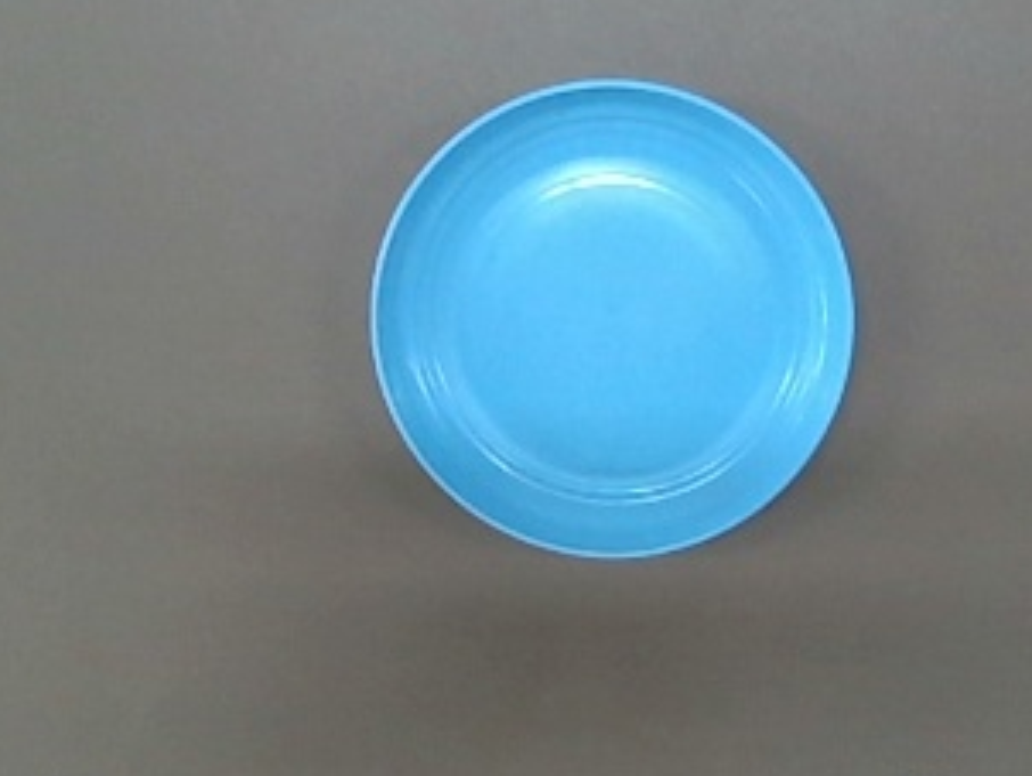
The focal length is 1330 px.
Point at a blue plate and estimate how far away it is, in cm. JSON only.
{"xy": [616, 295], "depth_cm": 56.1}
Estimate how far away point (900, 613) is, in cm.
57.8
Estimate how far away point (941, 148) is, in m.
0.55
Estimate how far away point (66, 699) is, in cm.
59.7
